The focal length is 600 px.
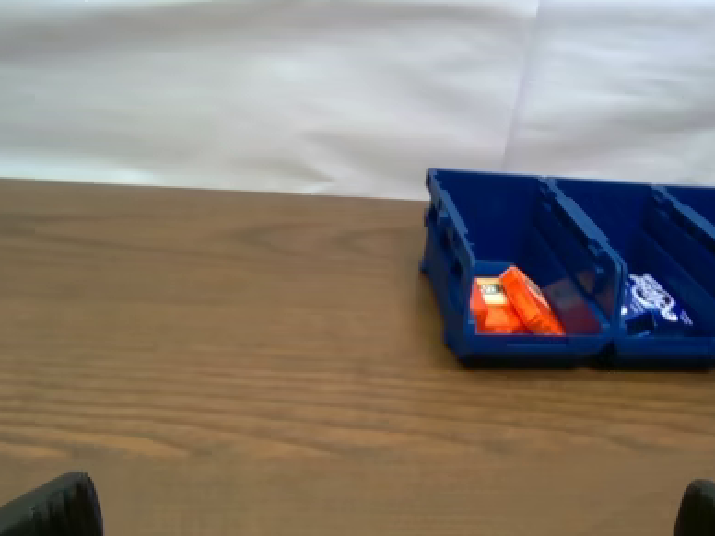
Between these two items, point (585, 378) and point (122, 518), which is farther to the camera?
point (585, 378)

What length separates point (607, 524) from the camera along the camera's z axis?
0.961ft

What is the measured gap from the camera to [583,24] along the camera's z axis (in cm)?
54.4

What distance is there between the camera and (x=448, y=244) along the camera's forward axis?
419 mm

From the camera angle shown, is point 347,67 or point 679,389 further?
point 347,67

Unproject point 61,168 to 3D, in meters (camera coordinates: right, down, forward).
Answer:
(-0.286, -0.096, 0.591)

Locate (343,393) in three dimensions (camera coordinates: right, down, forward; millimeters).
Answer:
(-8, 77, 365)

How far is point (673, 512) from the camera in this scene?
302 millimetres

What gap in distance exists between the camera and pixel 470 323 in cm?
36.7

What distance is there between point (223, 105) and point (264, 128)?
0.041 metres

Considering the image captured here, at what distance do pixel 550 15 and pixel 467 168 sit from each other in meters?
0.155

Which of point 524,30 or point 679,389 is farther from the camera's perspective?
point 524,30

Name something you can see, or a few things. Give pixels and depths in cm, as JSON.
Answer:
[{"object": "tray", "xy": [537, 210], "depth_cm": 48.0}]

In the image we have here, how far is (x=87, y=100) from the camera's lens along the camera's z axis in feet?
1.839

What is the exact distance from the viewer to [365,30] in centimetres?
53.8

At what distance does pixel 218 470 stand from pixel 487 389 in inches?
6.81

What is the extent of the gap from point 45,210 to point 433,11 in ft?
1.265

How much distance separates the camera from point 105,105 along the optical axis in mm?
564
